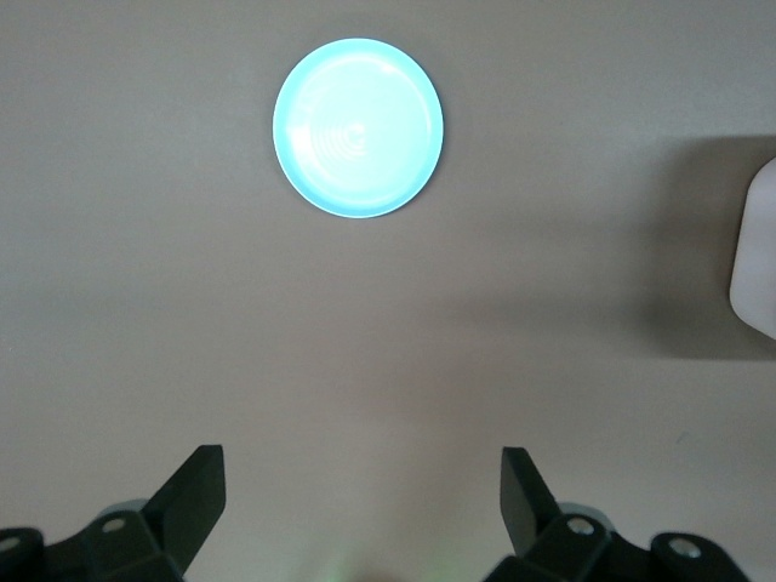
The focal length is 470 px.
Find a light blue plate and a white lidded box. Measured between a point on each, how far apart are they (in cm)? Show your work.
Light blue plate: pixel (359, 126), depth: about 52.0 cm
White lidded box: pixel (754, 255), depth: about 48.8 cm
Difference across the image: about 44.1 cm
Depth difference = 52.0 - 48.8 = 3.2 cm
Distance = sqrt(difference across the image^2 + depth difference^2) = sqrt(44.1^2 + 3.2^2) = 44.2 cm
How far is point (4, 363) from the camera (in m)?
0.62
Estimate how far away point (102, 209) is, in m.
0.56
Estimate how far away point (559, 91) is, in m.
0.50
